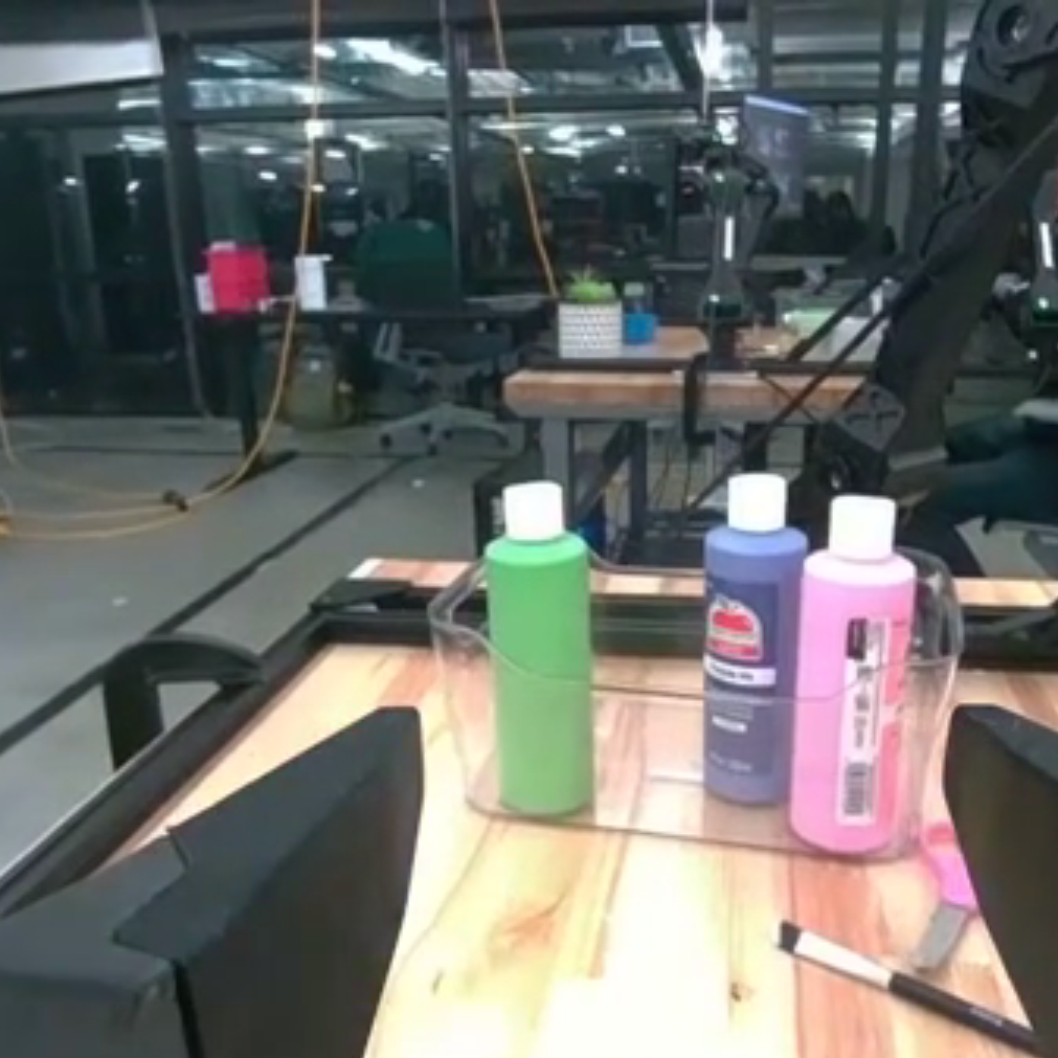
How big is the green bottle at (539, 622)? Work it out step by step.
True size ≈ 16.6 cm
Endpoints: (535, 485), (545, 814)
Size in the image = sqrt((545 - 535)^2 + (814 - 485)^2) = 329 px
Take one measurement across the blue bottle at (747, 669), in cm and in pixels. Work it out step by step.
True size ≈ 15.7 cm
Endpoints: (736, 802), (763, 477)
Size in the image = sqrt((763 - 736)^2 + (802 - 477)^2) = 326 px
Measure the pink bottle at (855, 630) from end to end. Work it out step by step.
True size ≈ 16.6 cm
Endpoints: (841, 852), (864, 498)
Size in the image = sqrt((864 - 841)^2 + (852 - 498)^2) = 355 px
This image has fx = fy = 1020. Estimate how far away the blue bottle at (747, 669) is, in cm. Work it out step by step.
Distance = focal length * true size / size in the image = 1020 * 15.7 / 326 = 49.1 cm
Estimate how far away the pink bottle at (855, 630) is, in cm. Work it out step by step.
Distance = focal length * true size / size in the image = 1020 * 16.6 / 355 = 47.7 cm
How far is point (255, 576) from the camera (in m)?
3.280
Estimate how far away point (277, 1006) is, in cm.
6.9
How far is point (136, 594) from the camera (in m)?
3.192
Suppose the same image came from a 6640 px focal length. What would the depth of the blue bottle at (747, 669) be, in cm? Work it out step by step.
Distance = focal length * true size / size in the image = 6640 * 15.7 / 326 = 319.8 cm
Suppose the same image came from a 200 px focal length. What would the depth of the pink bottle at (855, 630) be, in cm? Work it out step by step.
Distance = focal length * true size / size in the image = 200 * 16.6 / 355 = 9.4 cm
